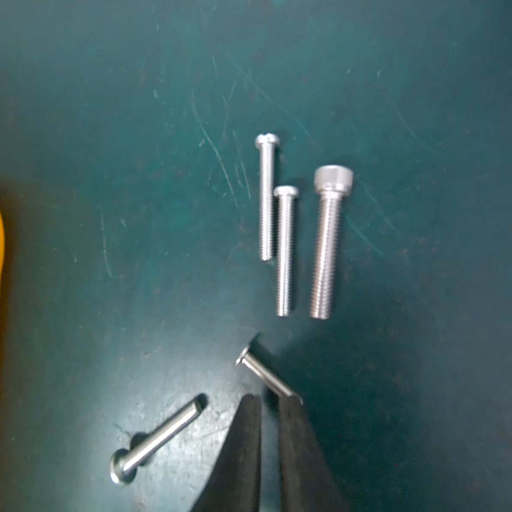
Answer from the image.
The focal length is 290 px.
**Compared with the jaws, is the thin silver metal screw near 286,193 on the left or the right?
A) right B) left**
A

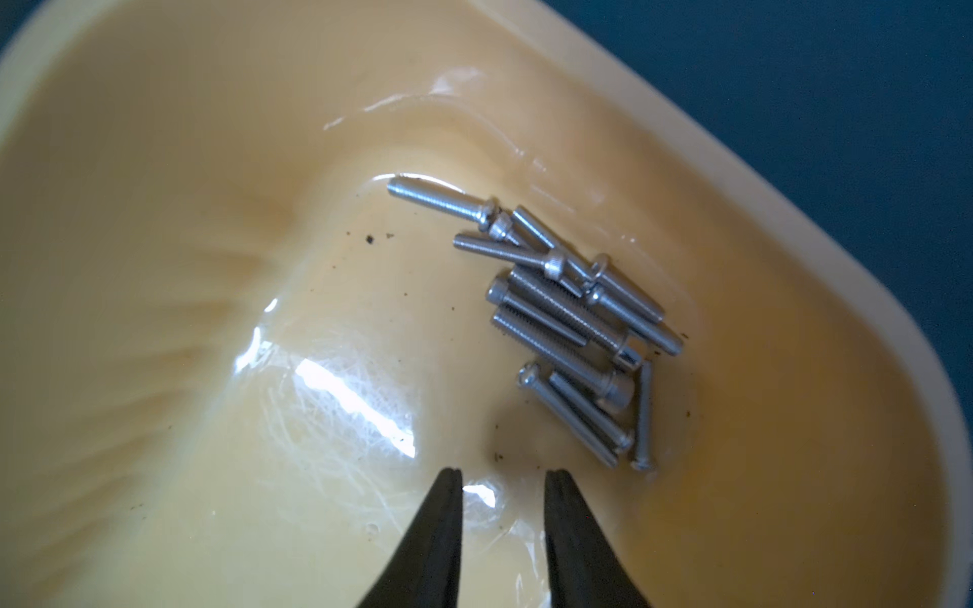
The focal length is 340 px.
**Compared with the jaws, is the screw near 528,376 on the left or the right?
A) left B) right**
B

